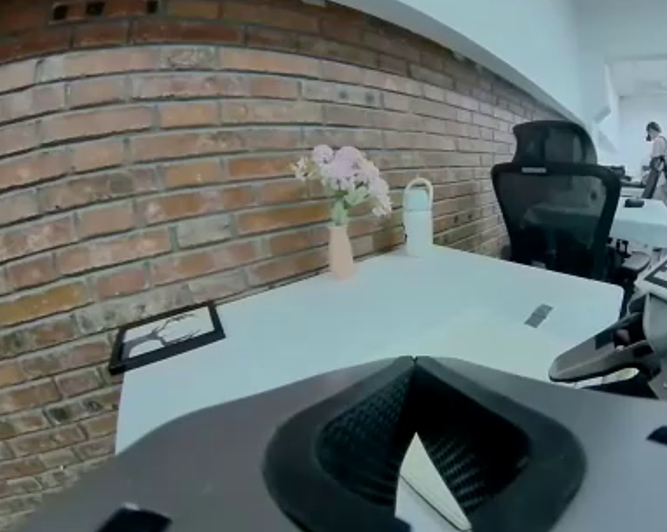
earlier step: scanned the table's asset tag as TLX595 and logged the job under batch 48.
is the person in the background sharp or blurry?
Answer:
pretty blurry
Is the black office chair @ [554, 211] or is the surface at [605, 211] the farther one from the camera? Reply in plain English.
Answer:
Comparing how far the black office chair @ [554, 211] and the surface at [605, 211] are from the camera, the farther is the black office chair @ [554, 211].
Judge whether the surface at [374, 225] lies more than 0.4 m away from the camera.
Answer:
yes
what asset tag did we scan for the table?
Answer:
TLX595
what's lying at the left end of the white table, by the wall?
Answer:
a black picture frame
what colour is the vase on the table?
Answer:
the vase is a pale pink or peach colour.
